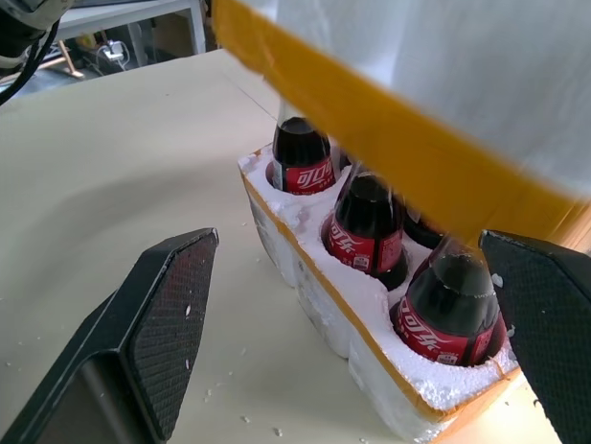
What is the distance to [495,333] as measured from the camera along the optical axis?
0.622ft

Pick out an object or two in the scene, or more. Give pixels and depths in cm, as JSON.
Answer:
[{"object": "bottles", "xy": [365, 232], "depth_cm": 23.4}]

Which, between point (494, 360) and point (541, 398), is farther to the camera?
point (494, 360)

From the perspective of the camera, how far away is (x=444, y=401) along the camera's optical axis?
0.174 metres

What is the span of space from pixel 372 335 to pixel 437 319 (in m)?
0.036

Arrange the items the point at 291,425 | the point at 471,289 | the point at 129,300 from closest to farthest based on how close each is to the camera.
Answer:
the point at 129,300 < the point at 471,289 < the point at 291,425

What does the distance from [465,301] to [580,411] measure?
0.111 meters

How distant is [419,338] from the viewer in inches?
7.78

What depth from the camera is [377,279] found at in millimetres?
231

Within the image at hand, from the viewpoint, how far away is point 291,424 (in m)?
0.257

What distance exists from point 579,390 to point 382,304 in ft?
0.502

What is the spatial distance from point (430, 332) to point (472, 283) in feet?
0.126

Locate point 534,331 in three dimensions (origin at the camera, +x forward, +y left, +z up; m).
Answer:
(0.077, -0.049, -0.022)

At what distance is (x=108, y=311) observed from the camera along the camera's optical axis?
6.2cm

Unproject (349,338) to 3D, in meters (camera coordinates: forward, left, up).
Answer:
(0.245, -0.035, -0.076)

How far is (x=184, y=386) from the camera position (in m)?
0.076

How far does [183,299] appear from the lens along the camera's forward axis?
77 mm

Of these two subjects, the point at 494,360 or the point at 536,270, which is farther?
the point at 494,360
